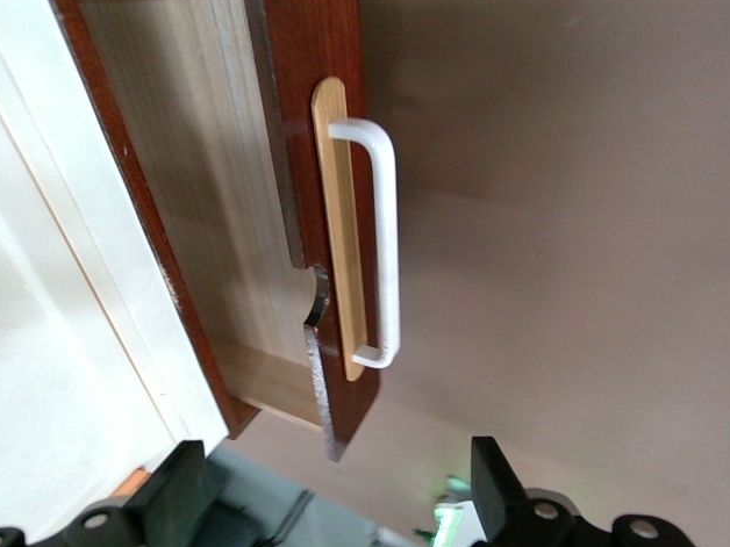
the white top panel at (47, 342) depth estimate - 0.234 m
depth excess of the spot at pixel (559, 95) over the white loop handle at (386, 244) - 0.049 m
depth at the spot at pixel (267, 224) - 0.344 m
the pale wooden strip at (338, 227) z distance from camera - 0.261 m
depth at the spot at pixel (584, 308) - 0.397 m
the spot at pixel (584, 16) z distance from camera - 0.285 m
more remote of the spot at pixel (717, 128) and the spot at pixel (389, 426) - the spot at pixel (389, 426)
